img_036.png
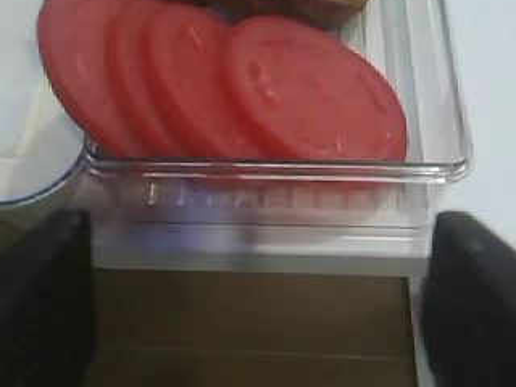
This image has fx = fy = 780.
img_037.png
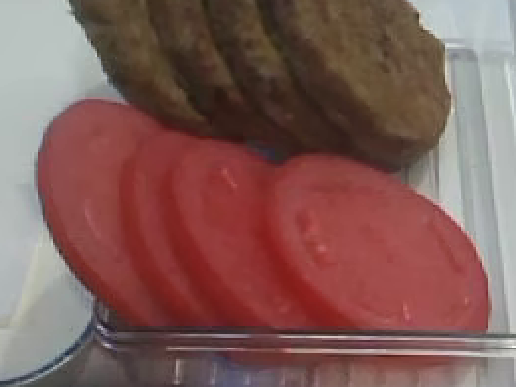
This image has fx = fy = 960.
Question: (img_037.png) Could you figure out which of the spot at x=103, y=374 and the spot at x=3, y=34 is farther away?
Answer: The spot at x=3, y=34

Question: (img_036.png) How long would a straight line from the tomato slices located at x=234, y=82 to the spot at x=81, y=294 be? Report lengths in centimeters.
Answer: 18.0 cm

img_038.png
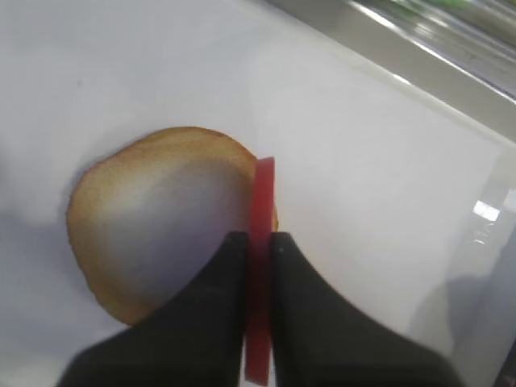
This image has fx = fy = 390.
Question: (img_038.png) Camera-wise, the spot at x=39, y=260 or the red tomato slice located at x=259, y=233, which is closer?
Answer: The red tomato slice located at x=259, y=233

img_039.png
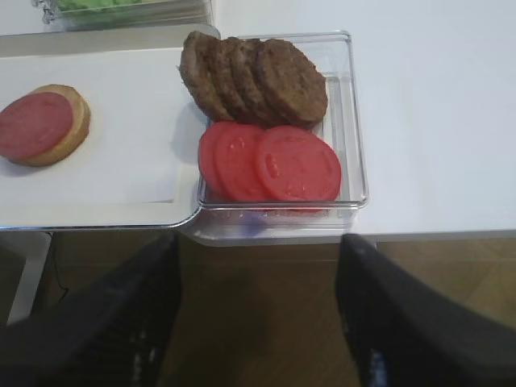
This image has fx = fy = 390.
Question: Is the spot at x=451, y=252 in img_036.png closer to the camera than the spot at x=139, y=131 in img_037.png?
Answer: Yes

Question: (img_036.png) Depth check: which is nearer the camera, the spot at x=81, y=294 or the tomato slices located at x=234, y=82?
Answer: The spot at x=81, y=294

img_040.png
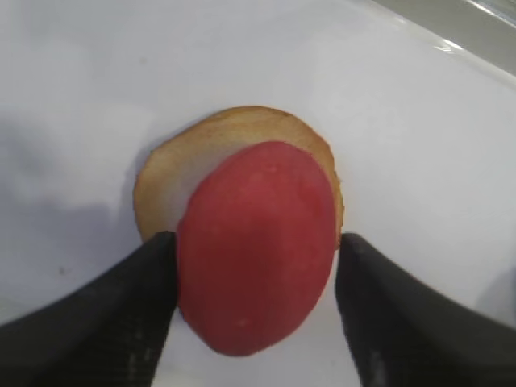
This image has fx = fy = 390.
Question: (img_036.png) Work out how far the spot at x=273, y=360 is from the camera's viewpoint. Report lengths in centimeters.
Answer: 115.6 cm

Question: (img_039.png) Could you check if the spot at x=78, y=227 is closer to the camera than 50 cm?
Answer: Yes

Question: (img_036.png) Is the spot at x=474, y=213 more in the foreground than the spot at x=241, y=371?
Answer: Yes

